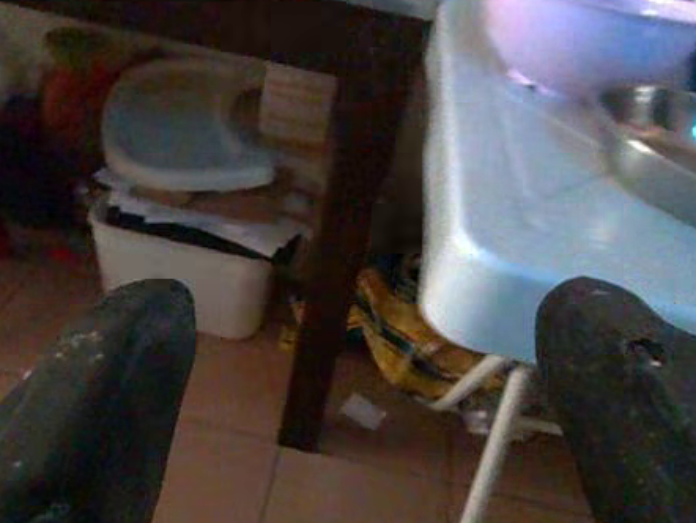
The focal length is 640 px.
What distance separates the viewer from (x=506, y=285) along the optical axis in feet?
0.774

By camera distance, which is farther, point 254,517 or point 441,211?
point 254,517

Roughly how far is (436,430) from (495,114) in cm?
75.8

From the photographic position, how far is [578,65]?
0.372 m

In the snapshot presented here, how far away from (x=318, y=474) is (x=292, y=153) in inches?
20.66

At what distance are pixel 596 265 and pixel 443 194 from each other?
0.250 feet

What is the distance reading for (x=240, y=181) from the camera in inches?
39.82

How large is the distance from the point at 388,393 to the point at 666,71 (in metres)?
0.780

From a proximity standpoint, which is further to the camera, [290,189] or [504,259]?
[290,189]

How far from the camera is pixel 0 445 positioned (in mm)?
59

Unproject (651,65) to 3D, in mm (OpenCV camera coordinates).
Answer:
(169, -110, 365)

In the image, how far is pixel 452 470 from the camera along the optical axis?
3.203ft

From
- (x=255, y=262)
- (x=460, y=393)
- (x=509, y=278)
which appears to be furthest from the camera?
(x=255, y=262)

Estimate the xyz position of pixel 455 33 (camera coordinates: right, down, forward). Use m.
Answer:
(0.080, -0.170, 0.485)

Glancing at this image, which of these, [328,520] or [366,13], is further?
[328,520]

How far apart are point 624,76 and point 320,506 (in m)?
0.719

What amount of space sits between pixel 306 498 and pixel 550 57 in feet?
2.347

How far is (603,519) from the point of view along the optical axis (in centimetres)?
7.6

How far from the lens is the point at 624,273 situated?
247mm

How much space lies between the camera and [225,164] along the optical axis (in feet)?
3.333

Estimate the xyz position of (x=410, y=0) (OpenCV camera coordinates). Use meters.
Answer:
(0.054, -0.229, 0.569)

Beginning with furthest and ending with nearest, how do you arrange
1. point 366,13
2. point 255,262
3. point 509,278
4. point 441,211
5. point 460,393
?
point 255,262 > point 460,393 > point 366,13 > point 441,211 > point 509,278

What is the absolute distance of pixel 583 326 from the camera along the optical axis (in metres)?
0.090
